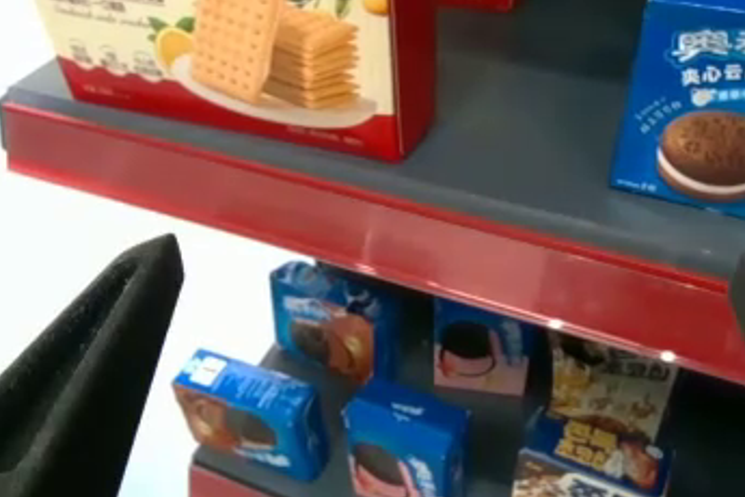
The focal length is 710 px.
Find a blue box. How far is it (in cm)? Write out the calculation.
Position in the image: (253, 413)
Edge pixels: (173, 384), (328, 439)
Apparent span = √((328 - 173)² + (439 - 384)²) = 164 px
True span ≈ 15.4 cm
Distance = focal length · true span / apparent span = 710 · 15.4 / 164 = 66.7 cm
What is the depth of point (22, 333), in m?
1.429
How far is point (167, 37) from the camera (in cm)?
34.6
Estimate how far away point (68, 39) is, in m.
0.374
